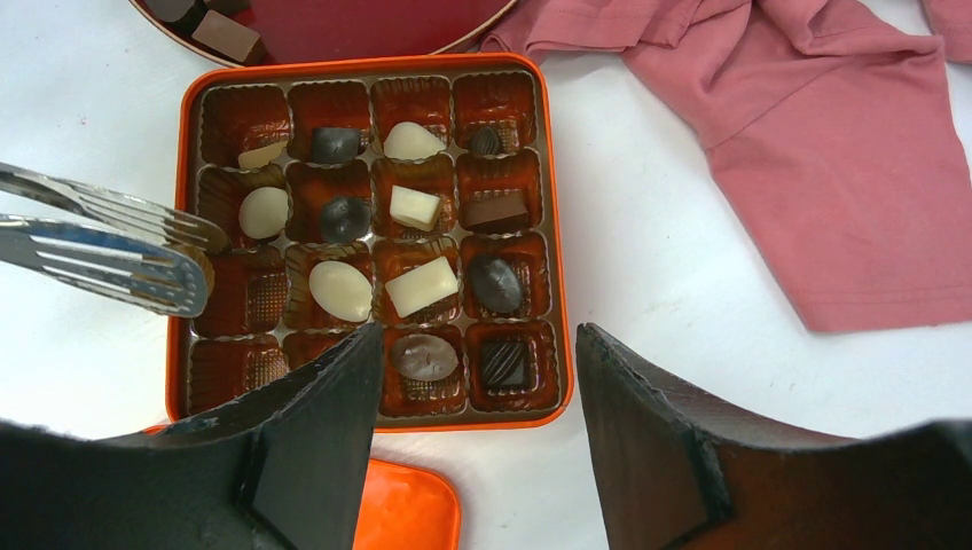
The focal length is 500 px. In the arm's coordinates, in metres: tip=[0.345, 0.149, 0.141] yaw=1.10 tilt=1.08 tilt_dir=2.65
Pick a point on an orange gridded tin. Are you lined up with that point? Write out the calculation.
Orange gridded tin: at (261, 331)
Going straight down, the gripper lands at: (474, 350)
Gap right in the image ≈ -0.112 m
Gap up in the image ≈ 0.009 m
Image right, in the arm's axes = (cos(yaw), sin(yaw)) = (cos(1.10), sin(1.10)) = (0.454, 0.891)
Image up, in the arm's axes = (-sin(yaw), cos(yaw)) = (-0.891, 0.454)
Move = gap right × image right + gap up × image up = -0.112 × (0.454, 0.891) + 0.009 × (-0.891, 0.454) = (-0.059, -0.096) m
Goal = tip + move = (0.345, 0.149) + (-0.059, -0.096) = (0.286, 0.053) m
Length of the move = √((-0.059)² + (-0.096)²) = 0.113 m
Lined up (within 0.02 m)? 0.113 ≥ 0.02, so no
